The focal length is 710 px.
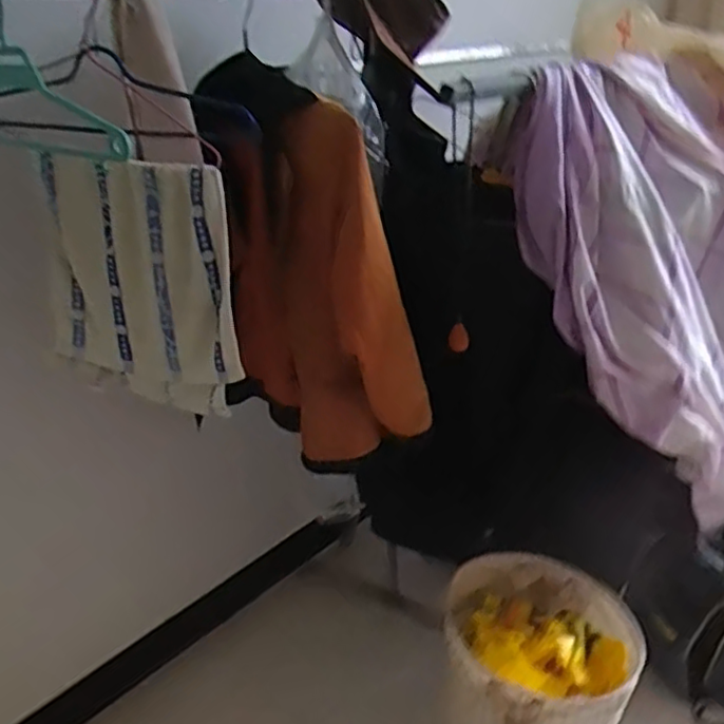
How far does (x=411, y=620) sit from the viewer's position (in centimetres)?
181.3

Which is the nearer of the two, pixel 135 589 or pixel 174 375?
pixel 174 375

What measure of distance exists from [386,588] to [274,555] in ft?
0.965

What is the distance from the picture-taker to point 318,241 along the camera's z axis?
1110 millimetres

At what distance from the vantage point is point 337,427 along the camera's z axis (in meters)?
1.167

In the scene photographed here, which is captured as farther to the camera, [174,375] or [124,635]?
[124,635]

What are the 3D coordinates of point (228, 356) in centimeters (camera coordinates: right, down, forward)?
(-19.7, -0.9, 104.4)

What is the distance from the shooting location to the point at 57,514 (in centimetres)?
123.3

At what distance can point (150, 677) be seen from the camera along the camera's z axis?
5.215 ft

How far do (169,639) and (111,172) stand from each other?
1.073 m

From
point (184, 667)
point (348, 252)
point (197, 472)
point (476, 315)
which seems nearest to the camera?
point (348, 252)

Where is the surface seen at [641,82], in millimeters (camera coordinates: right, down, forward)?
(483, -483, 1224)

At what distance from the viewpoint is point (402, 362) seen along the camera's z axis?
111.7 centimetres

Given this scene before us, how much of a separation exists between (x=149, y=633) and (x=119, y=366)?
74.7 cm

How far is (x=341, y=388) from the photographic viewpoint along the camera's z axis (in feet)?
3.737

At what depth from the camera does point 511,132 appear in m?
1.173

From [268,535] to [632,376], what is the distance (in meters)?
0.944

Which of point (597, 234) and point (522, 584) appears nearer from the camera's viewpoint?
point (597, 234)

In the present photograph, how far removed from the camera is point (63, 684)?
1.428m

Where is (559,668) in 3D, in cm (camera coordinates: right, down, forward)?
(35.4, 54.9, 126.7)

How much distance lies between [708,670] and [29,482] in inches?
54.22

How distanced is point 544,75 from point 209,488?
986 millimetres

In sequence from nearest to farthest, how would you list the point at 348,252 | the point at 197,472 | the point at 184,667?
the point at 348,252
the point at 197,472
the point at 184,667
